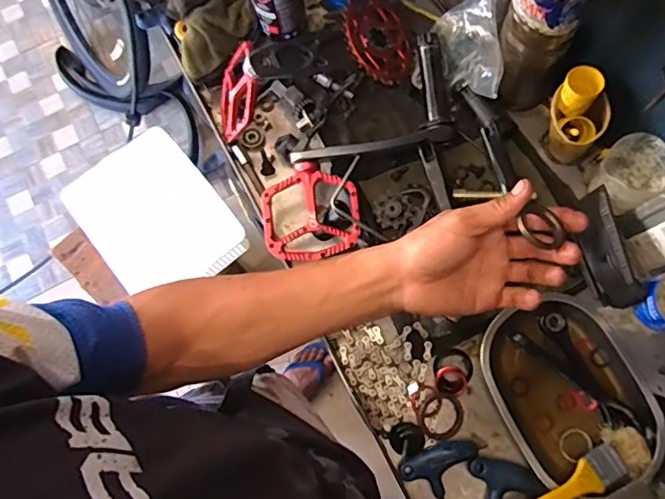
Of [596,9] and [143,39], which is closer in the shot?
[596,9]

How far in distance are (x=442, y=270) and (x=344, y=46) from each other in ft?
1.182

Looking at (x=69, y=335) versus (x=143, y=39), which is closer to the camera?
(x=69, y=335)

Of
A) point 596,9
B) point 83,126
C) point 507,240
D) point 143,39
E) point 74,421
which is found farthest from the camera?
point 83,126

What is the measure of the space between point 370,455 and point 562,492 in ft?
2.735

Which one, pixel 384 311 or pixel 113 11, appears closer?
pixel 384 311

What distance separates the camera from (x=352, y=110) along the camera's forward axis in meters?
0.690

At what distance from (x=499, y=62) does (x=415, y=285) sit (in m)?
0.319

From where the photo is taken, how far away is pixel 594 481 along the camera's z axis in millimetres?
530

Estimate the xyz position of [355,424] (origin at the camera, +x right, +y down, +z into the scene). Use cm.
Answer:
(6.2, 44.9, 136.3)

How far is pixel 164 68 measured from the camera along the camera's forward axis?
176.2 centimetres

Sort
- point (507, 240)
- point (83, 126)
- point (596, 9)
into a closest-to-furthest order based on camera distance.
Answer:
point (507, 240) → point (596, 9) → point (83, 126)

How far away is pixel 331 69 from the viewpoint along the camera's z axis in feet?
2.169

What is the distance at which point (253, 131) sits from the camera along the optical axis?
0.688 m

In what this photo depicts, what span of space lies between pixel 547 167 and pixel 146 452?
547 millimetres

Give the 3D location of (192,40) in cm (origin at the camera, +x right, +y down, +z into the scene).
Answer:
(-17.8, -27.0, 67.8)

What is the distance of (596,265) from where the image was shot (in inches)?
22.30

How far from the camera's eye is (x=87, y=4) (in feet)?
5.526

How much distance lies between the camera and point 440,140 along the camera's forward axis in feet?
2.108

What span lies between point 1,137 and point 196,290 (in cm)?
167.9

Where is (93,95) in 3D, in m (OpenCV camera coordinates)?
(-0.779, -0.504, 1.756)

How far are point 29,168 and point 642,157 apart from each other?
175.3 centimetres

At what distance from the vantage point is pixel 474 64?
0.623m
